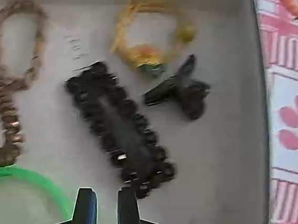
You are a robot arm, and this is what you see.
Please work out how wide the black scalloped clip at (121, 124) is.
29 mm
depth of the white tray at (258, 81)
163 mm
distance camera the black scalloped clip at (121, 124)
178 mm
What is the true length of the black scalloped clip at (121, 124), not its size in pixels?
81 mm
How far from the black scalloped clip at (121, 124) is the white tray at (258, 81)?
79 mm
